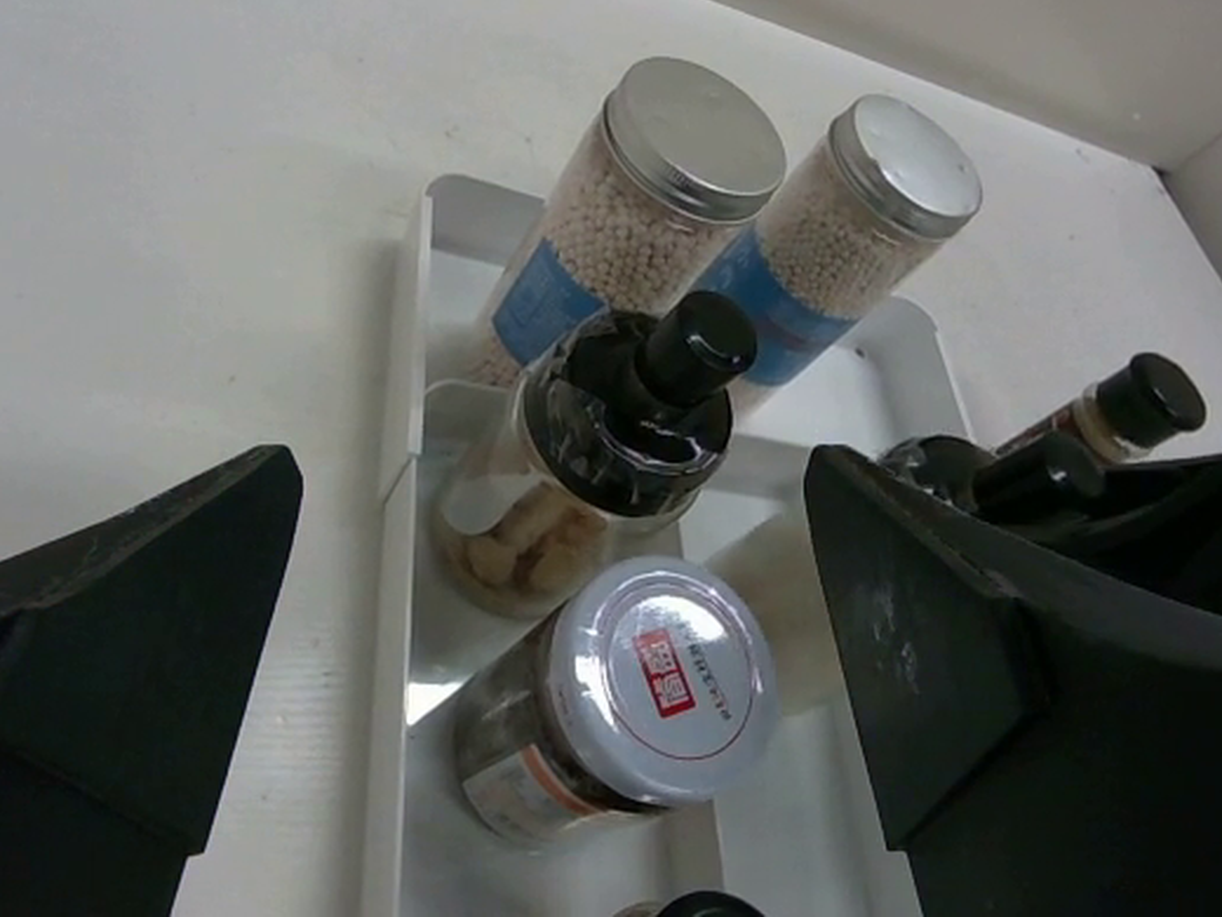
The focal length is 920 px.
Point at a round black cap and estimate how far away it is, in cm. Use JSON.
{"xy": [1150, 400], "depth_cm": 39.8}
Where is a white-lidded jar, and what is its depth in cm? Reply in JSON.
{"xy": [884, 189], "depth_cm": 30.6}
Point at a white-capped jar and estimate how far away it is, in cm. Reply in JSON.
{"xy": [628, 711], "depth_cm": 21.9}
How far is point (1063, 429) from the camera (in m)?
0.436
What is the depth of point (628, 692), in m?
0.222
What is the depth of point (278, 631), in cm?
29.2
